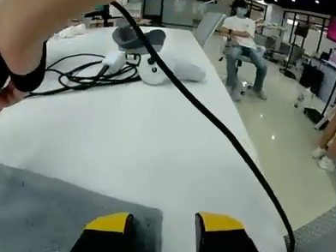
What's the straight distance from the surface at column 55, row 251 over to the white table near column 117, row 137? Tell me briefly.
Roughly 14.6 cm.

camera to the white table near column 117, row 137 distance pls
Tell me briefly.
Maybe 21.2 cm.

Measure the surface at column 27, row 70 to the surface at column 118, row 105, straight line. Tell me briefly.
Looks like 17.4 cm.

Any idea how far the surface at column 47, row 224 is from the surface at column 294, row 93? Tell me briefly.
Approximately 397.1 cm.

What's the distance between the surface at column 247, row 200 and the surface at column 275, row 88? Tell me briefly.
About 357.2 cm, straight-line.

